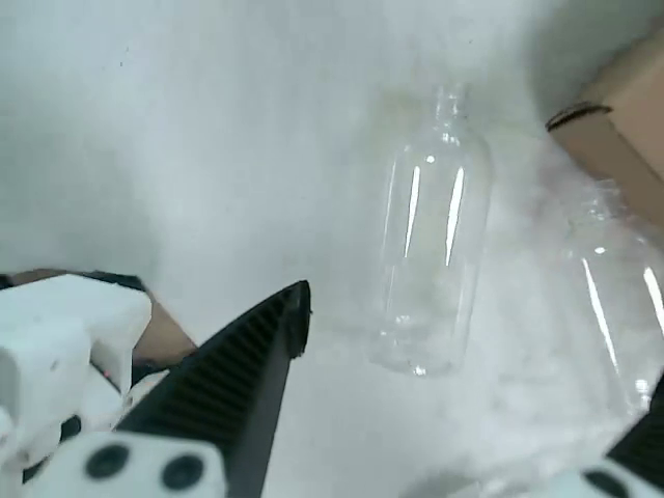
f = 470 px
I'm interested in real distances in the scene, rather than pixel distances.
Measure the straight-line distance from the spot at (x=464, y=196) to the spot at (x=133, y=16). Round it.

16 cm.

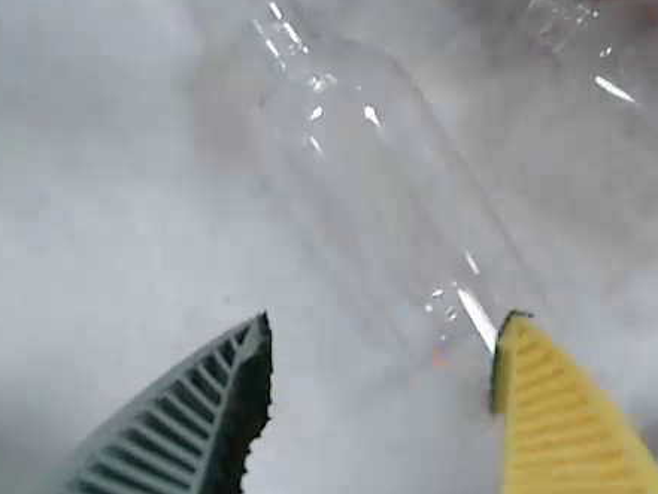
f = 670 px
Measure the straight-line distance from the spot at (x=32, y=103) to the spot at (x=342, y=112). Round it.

8 cm.

